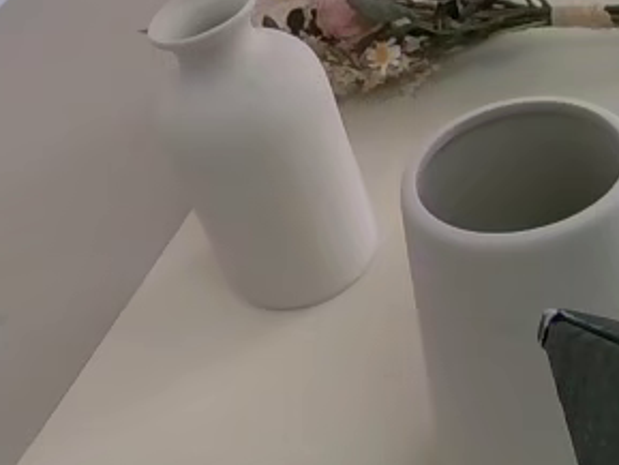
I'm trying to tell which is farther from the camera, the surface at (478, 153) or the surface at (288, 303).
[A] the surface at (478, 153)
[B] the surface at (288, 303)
B
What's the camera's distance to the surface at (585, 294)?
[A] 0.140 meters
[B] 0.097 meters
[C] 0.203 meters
C
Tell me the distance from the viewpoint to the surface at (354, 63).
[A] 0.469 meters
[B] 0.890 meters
A
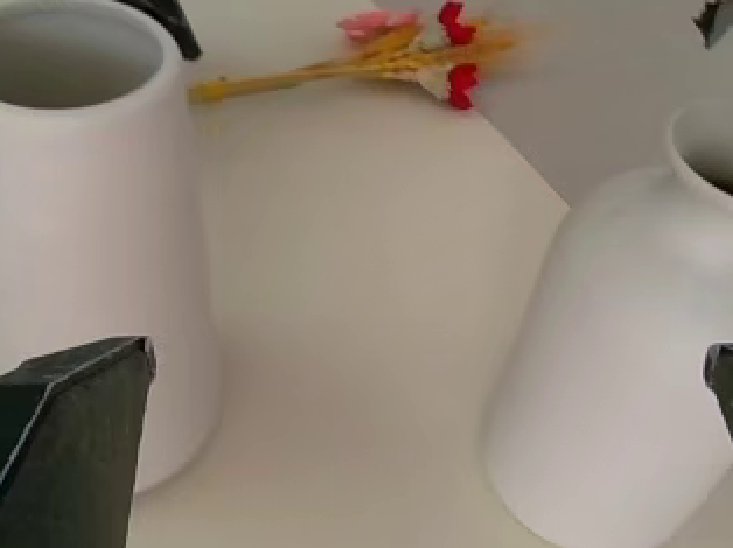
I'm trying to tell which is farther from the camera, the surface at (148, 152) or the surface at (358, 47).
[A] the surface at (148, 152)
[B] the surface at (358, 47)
B
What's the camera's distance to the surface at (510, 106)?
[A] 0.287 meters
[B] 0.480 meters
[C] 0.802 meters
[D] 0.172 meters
B
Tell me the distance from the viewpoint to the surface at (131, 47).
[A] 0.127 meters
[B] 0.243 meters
B
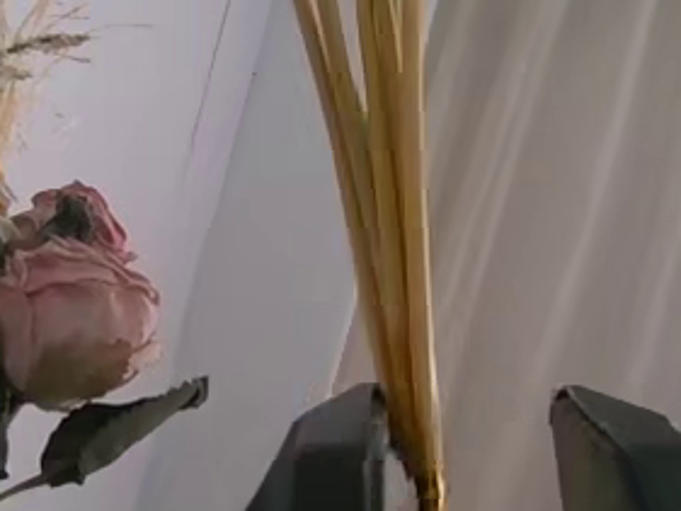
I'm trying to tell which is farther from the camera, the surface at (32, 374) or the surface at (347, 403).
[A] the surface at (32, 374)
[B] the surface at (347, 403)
A
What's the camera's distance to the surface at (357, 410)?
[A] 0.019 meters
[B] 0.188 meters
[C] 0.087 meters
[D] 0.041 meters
C
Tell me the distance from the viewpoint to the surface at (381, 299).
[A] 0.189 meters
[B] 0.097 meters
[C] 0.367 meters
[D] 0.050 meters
B
